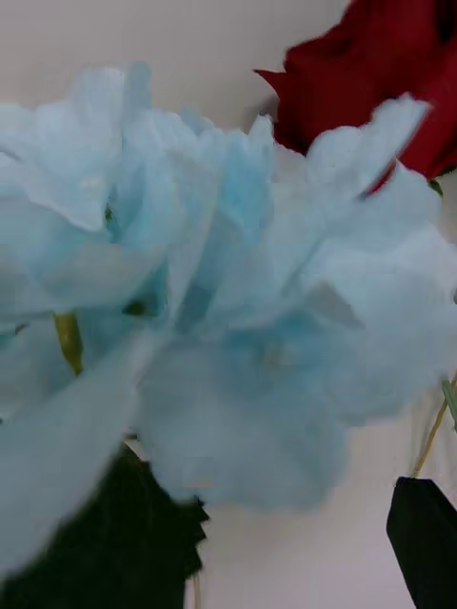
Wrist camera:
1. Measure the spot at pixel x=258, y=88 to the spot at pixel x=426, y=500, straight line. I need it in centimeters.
15.8
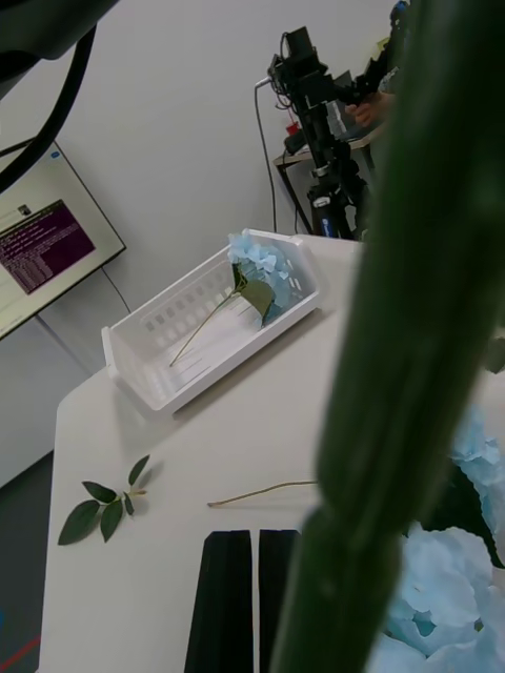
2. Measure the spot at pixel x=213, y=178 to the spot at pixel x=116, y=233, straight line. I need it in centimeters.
60.9
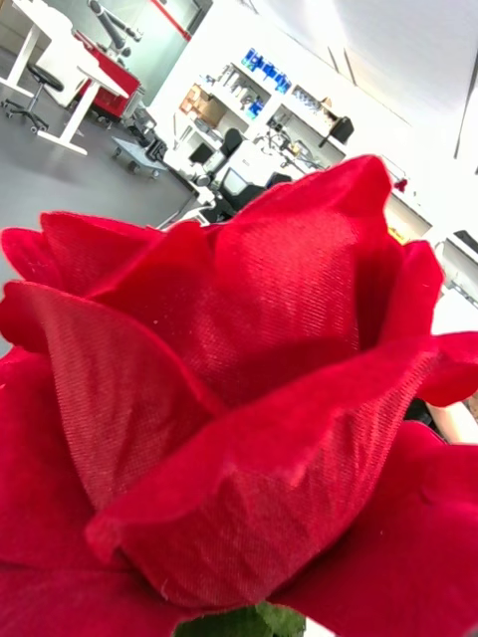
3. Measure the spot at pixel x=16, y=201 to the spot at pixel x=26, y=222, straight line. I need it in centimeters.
25.3
